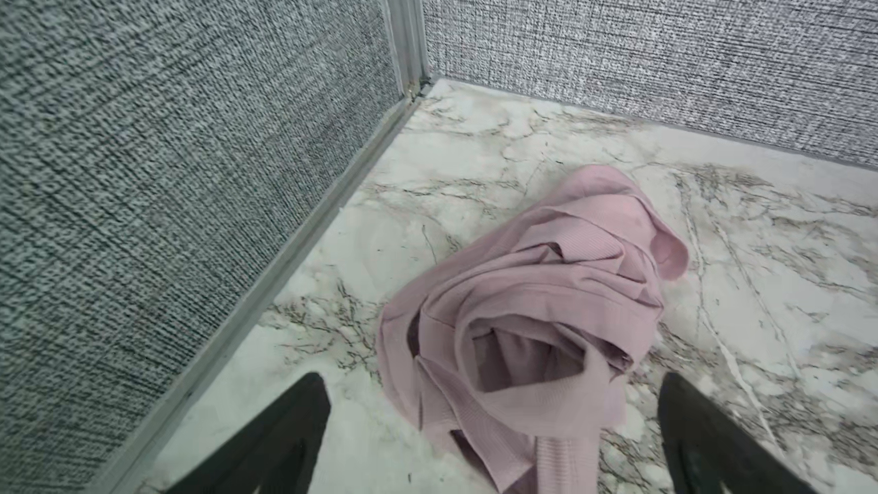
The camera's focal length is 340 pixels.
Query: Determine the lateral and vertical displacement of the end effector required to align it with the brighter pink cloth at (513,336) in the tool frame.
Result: right 0.8 inches / down 3.9 inches
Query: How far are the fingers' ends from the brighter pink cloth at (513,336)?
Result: 5.9 inches
